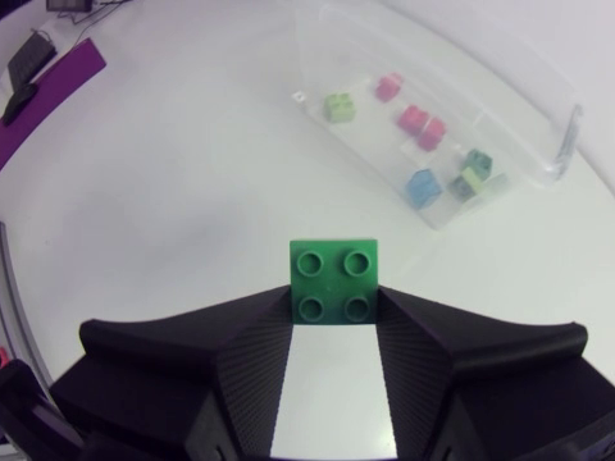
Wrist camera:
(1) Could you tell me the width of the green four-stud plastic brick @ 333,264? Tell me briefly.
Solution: The green four-stud plastic brick @ 333,264 is roughly 2.9 centimetres across.
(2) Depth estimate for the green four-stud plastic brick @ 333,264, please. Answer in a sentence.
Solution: Seen from the camera, the green four-stud plastic brick @ 333,264 lies at a depth of 9.6 centimetres.
